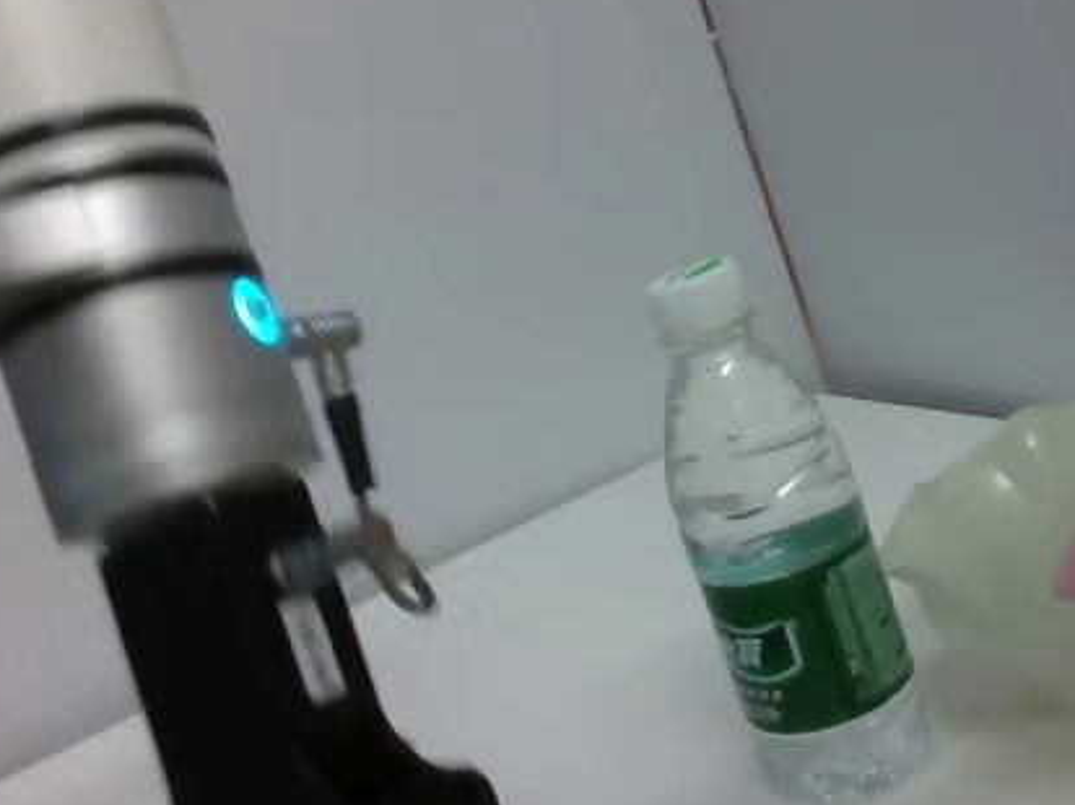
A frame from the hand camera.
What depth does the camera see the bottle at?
19 in
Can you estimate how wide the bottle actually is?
2 in
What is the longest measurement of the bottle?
7 in
